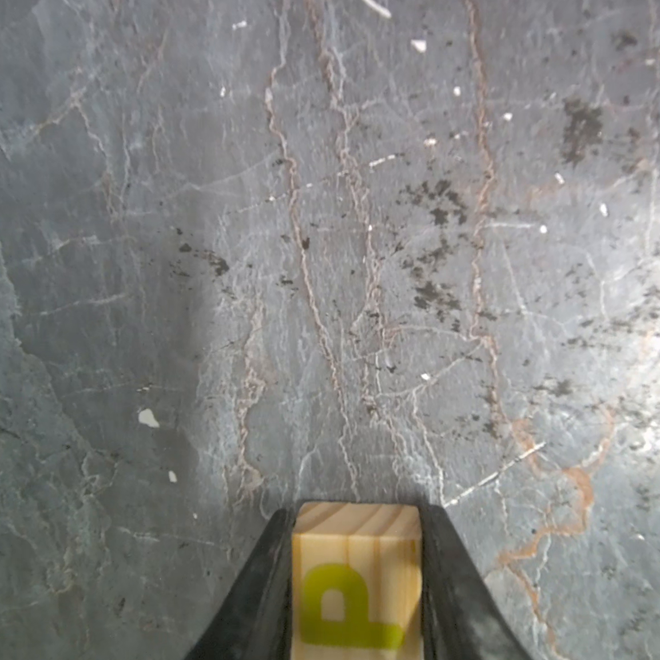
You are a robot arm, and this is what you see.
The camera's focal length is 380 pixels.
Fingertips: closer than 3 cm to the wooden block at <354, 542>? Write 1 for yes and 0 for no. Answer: 1
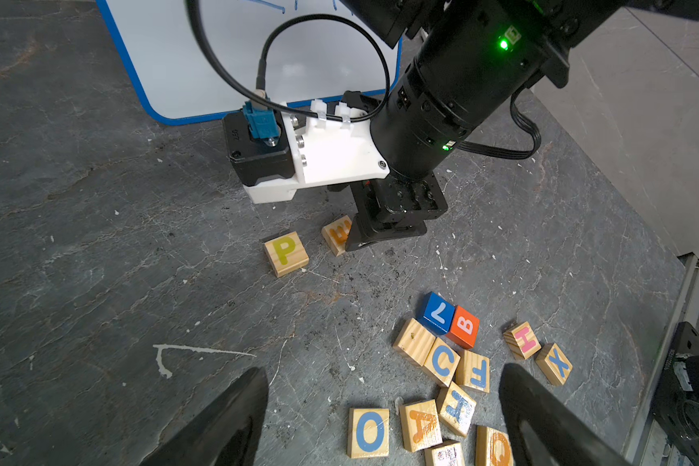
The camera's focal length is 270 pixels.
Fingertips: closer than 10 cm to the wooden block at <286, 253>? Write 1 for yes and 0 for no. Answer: 0
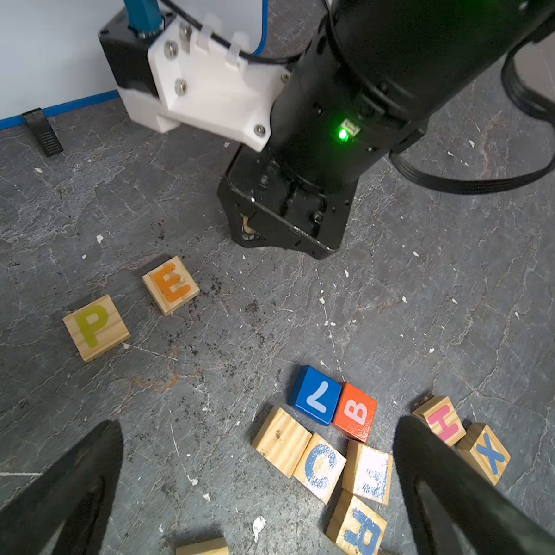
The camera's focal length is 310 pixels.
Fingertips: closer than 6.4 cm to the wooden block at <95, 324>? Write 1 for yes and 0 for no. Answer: 0
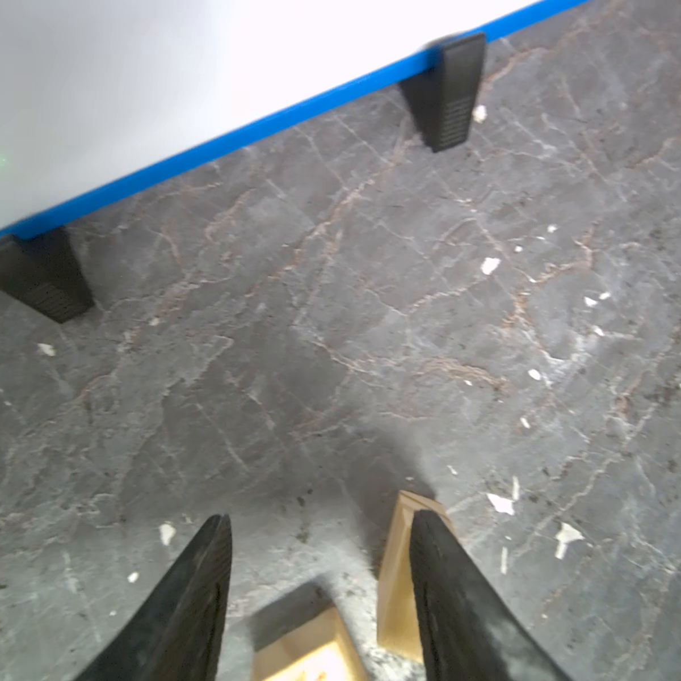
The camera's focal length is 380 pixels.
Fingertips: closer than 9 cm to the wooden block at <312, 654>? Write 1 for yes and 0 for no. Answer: 1
